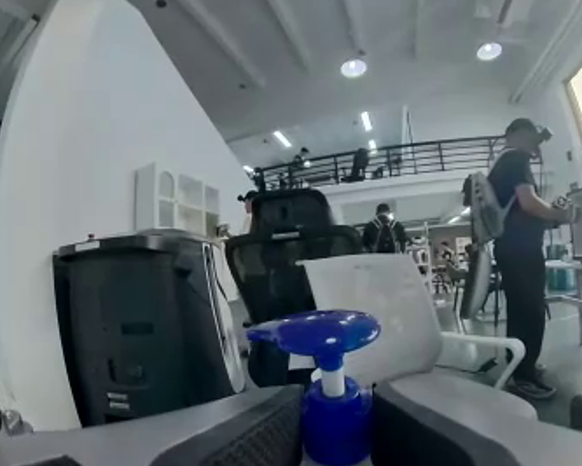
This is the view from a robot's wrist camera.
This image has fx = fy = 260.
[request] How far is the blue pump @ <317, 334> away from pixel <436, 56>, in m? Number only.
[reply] 6.56
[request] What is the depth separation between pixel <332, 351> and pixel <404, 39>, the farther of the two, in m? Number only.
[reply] 4.37
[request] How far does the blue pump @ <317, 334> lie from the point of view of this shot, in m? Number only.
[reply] 0.08
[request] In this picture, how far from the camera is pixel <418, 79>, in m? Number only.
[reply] 4.99
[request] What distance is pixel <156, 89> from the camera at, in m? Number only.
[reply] 2.59
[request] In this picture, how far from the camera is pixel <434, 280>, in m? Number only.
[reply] 4.91
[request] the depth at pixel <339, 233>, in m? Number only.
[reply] 0.92
